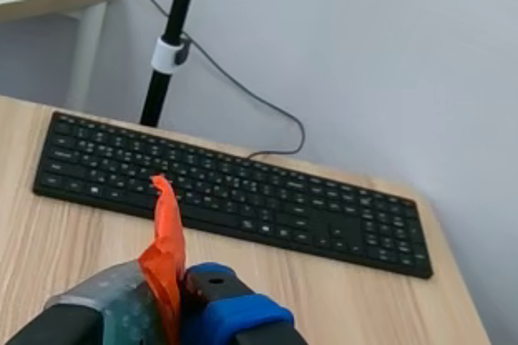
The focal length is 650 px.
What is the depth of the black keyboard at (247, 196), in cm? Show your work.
Real size ≈ 40.7 cm
Opposite edges: (43, 152), (422, 235)
Apparent size = sqrt((422 - 43)^2 + (235 - 152)^2) = 388 px
Depth = focal length * real size / apparent size = 650 * 40.7 / 388 = 68.2 cm
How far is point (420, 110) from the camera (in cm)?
76.1
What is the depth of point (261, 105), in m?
0.886
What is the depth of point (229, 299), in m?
0.111
